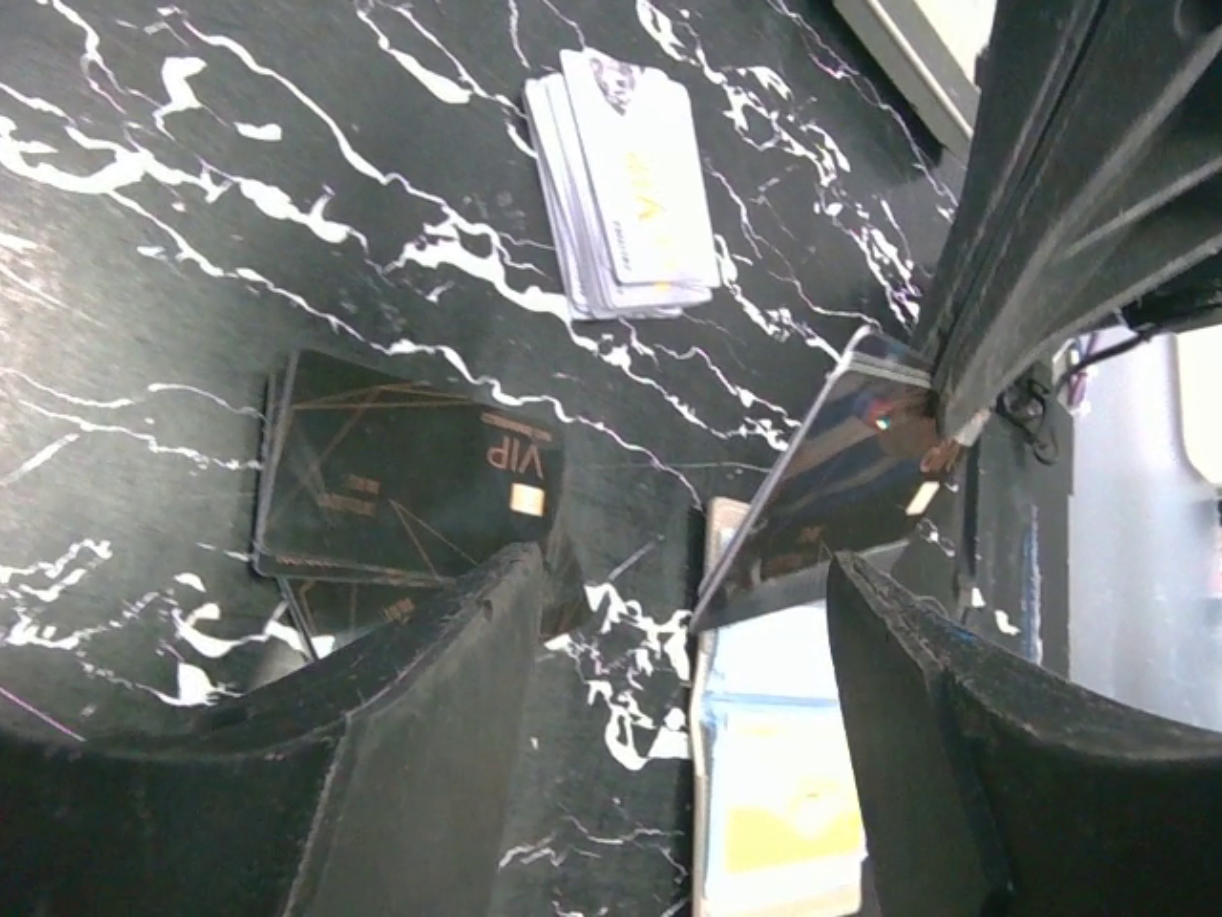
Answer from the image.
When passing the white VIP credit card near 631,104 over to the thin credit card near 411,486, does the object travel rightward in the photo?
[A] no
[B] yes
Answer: [A] no
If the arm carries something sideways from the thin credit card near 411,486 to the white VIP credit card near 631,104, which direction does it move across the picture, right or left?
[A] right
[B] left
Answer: [A] right
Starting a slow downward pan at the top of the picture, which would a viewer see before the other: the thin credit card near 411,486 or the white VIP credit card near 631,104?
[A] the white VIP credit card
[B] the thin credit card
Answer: [A] the white VIP credit card
